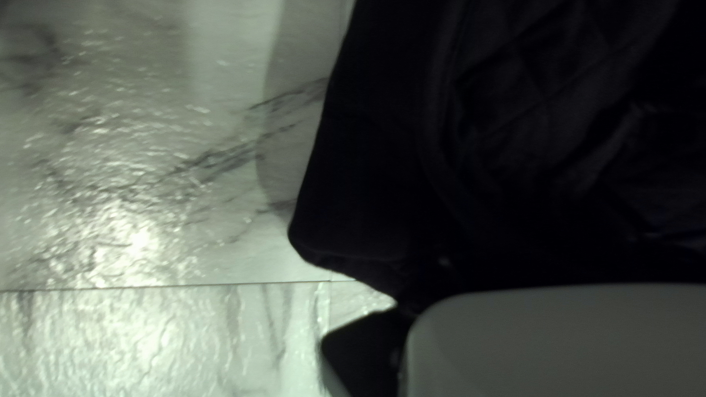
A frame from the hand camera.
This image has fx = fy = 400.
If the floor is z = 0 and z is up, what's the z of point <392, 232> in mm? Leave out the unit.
26
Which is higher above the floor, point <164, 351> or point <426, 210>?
point <426, 210>
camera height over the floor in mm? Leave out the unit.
178
